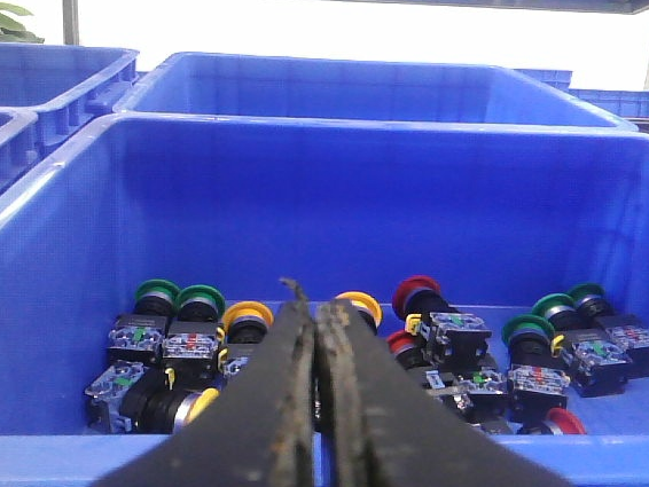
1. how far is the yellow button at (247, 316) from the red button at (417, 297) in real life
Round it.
approx. 13 cm
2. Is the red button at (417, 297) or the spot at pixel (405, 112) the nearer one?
the red button at (417, 297)
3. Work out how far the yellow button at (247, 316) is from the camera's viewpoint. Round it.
approx. 41 cm
